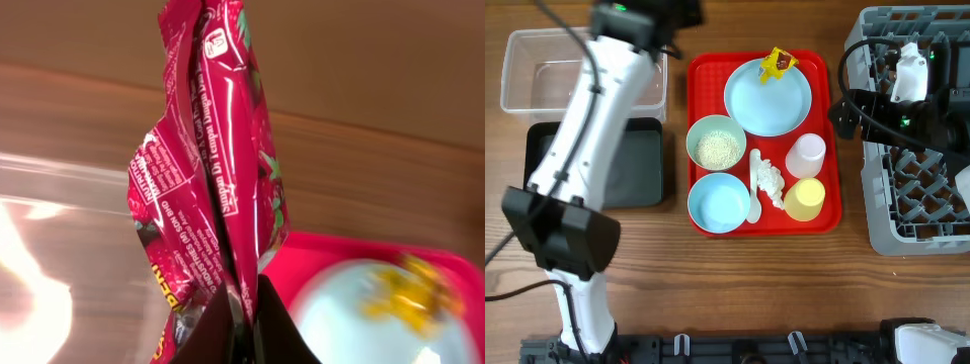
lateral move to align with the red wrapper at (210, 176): 0.8 cm left
